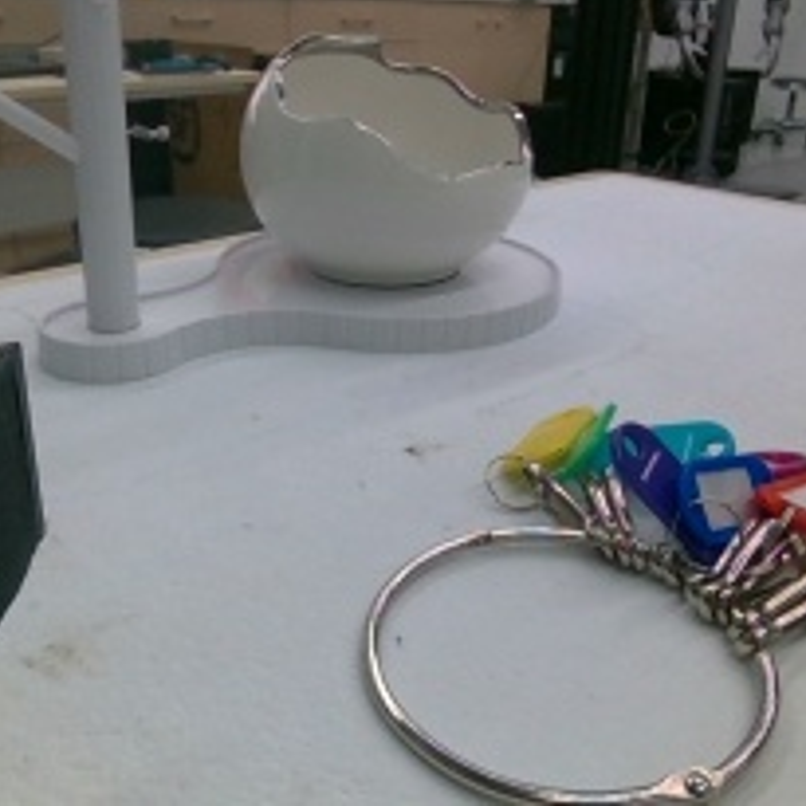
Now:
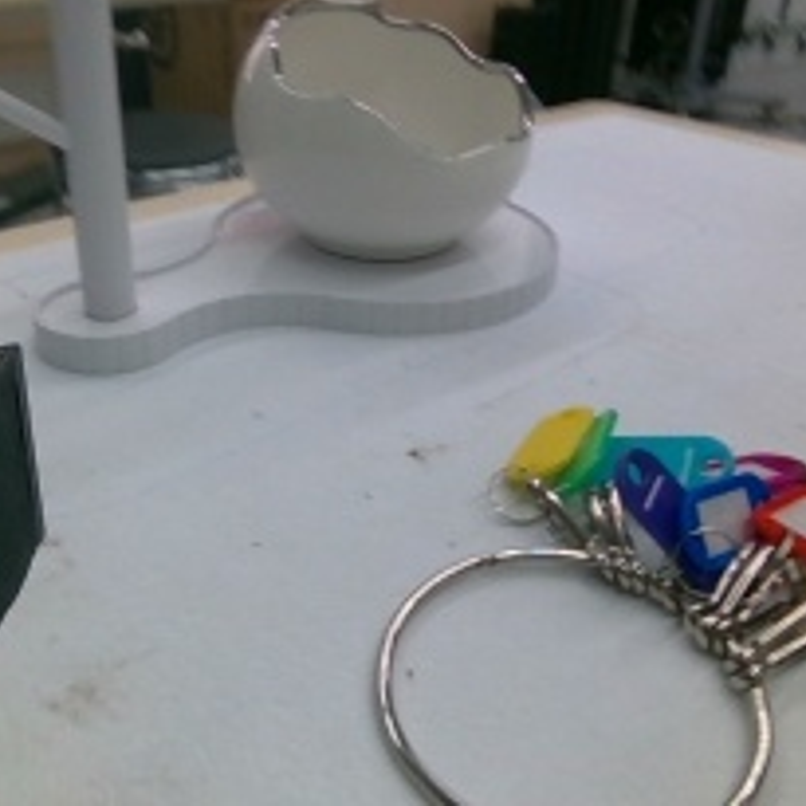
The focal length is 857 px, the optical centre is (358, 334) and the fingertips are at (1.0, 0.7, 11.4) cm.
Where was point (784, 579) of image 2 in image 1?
[789, 554]
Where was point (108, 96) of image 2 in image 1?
[116, 109]
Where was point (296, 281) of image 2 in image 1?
[299, 301]
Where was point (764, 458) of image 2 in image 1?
[770, 454]
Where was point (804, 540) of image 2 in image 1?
out of view
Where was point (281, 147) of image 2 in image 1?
[286, 176]
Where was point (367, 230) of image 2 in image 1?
[369, 254]
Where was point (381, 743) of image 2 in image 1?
[367, 701]
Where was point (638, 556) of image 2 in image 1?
[637, 532]
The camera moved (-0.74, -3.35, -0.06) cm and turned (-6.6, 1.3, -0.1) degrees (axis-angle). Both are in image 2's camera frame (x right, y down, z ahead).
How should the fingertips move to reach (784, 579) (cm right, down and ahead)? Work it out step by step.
Same point in image 1: (789, 554)
Lens distortion: small
With the camera's turn undone = (789, 554) rotated by (6.6, -1.3, 0.1) degrees = (755, 450)
Disparity in y = 450 - 579 = -129 px
Pixels from centre = 450 - 334 = 116 px
Depth = (focal length × move down - pixels from centre × move ahead) / disparity = (857 × (-3.35) - 116 × (-0.06)) / (-129) = (-2870.95 - (-6.96)) / (-129) = -2863.99 / (-129) = 22.2 cm
Right of the camera = (x - centre x) × depth / focal length = (784 - 358) × 22.2 / 857 = 11.0 cm
Down from the camera = (y - centre y) × depth / focal length = (579 - 334) × 22.2 / 857 = 6.3 cm
Offset = (right, down, depth) - fingertips = (11.0, 6.3, 22.2) - (1.0, 0.7, 11.4) = (10.0, 5.6, 10.8) cm
Between the fingers? no
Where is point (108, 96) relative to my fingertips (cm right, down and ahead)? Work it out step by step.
Same point in image 1: (116, 109)
Lens distortion: small
With the camera's turn undone = (116, 109) rotated by (6.6, -1.3, 0.1) degrees = (86, -3)
Disparity in y = -3 - 96 = -99 px
Pixels from centre = -3 - 334 = -337 px
Depth = (focal length × move down - pixels from centre × move ahead) / disparity = (857 × (-3.35) - (-337) × (-0.06)) / (-99) = (-2870.95 - 20.22) / (-99) = -2891.17 / (-99) = 29.2 cm
Right of the camera = (x - centre x) × depth / focal length = (108 - 358) × 29.2 / 857 = -8.5 cm
Down from the camera = (y - centre y) × depth / focal length = (96 - 334) × 29.2 / 857 = -8.1 cm
Offset = (right, down, depth) - fingertips = (-8.5, -8.1, 29.2) - (1.0, 0.7, 11.4) = (-9.5, -8.8, 17.8) cm
Between the fingers? no
